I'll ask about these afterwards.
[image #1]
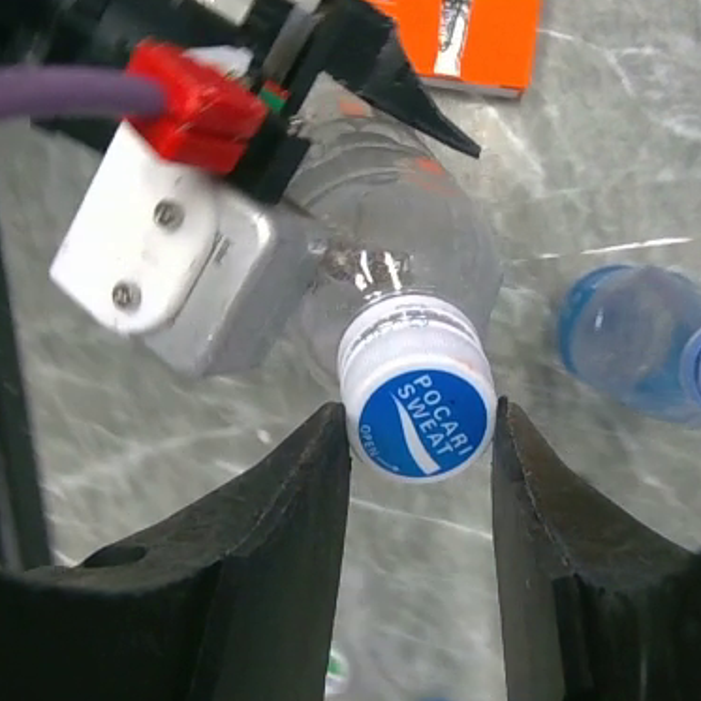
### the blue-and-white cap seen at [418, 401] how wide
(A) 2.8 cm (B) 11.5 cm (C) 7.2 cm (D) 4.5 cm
(A) 2.8 cm

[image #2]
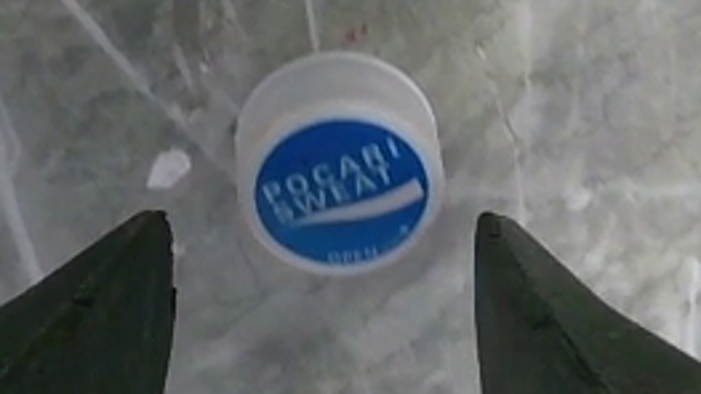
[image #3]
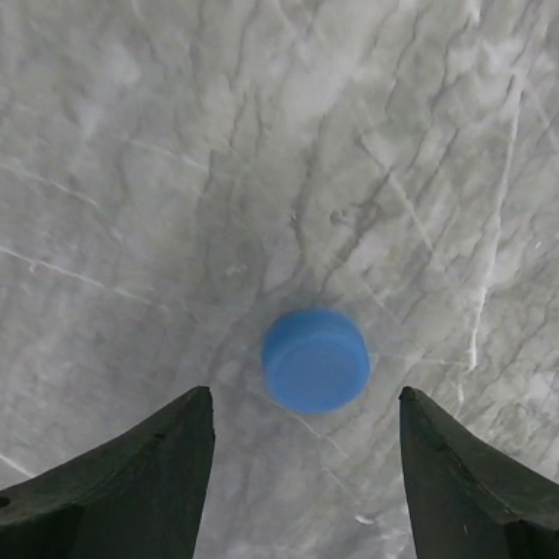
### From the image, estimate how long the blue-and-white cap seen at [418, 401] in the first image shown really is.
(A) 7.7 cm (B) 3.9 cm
(B) 3.9 cm

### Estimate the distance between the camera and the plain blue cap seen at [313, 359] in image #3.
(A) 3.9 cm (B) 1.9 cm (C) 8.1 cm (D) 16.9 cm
(D) 16.9 cm

